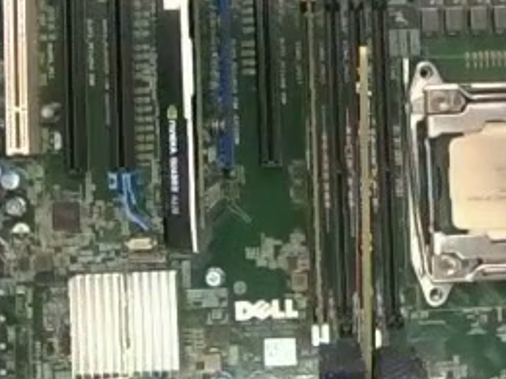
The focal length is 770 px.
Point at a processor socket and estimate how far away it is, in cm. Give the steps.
Position in the image: (501, 210)
Opposite edges: (494, 84), (504, 279)
Size in the image = √((504 - 494)² + (279 - 84)²) = 195 px
True size ≈ 8.2 cm
Depth = focal length · true size / size in the image = 770 · 8.2 / 195 = 32.4 cm
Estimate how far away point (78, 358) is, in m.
0.313
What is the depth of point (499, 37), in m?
0.332
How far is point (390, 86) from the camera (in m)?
0.327
